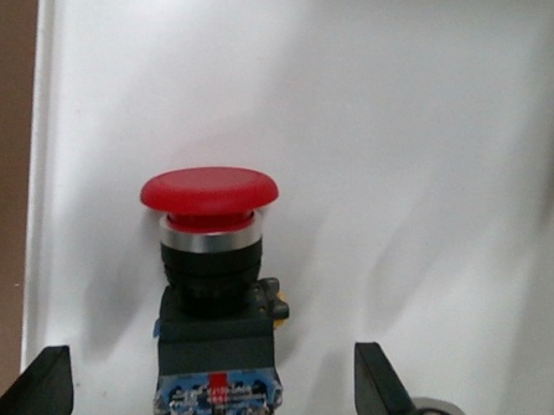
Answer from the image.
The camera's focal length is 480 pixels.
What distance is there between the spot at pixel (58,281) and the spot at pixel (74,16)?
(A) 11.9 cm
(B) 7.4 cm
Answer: A
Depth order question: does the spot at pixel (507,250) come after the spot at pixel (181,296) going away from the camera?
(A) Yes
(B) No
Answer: A
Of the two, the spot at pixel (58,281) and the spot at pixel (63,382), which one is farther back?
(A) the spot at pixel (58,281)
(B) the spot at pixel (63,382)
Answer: A
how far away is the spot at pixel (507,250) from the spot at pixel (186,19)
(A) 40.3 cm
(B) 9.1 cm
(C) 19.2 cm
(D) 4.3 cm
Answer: C
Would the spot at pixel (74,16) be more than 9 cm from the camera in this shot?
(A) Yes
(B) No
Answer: A
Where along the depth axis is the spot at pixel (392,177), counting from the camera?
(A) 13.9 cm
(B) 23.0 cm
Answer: B
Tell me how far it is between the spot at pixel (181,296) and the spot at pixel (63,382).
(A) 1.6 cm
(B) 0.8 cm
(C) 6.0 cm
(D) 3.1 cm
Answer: C
